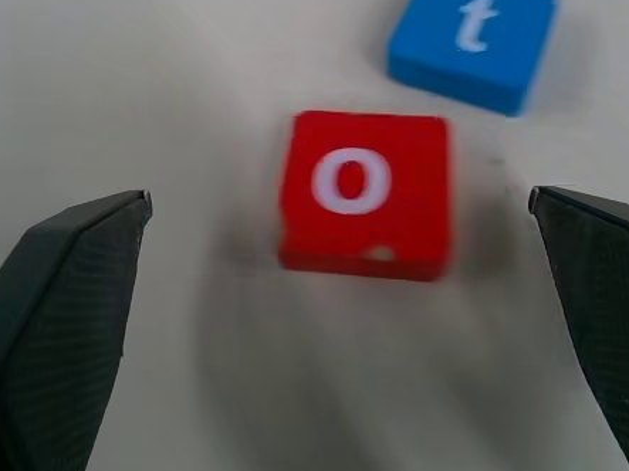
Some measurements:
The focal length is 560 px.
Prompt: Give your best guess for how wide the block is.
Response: 32mm

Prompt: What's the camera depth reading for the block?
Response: 106mm

